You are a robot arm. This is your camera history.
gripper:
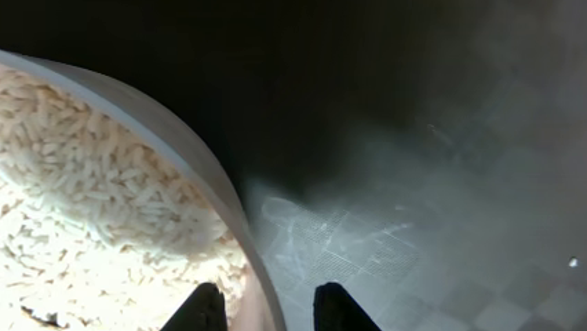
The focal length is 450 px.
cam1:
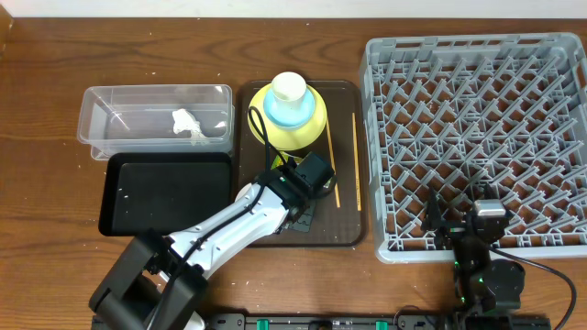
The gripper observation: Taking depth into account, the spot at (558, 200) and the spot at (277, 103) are 8 cm apart.
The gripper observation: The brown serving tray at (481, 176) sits 12 cm from the camera.
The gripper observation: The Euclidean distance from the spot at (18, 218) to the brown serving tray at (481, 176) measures 11 cm.
